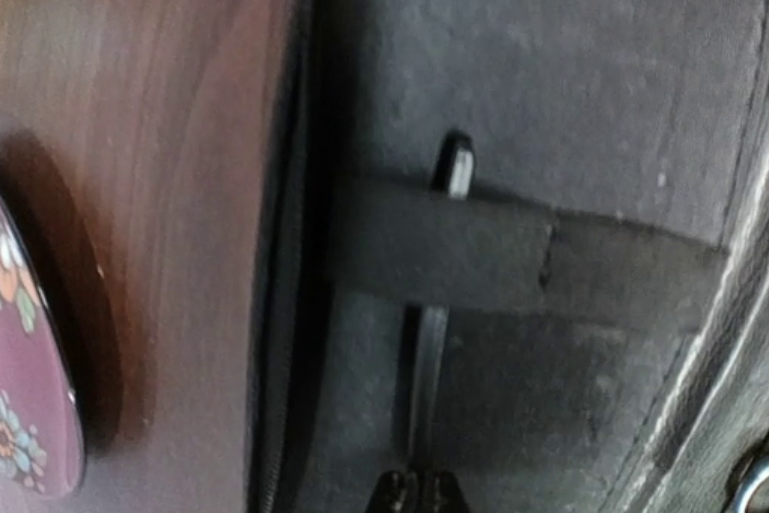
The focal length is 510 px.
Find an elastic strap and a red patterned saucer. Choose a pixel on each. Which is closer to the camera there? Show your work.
Elastic strap: pixel (519, 256), depth ~ 9.4 cm
Red patterned saucer: pixel (0, 324), depth ~ 15.9 cm
Depths: 9.4 < 15.9
Closer: elastic strap
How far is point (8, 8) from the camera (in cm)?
13.4
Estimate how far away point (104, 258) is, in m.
0.141
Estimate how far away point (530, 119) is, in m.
0.093
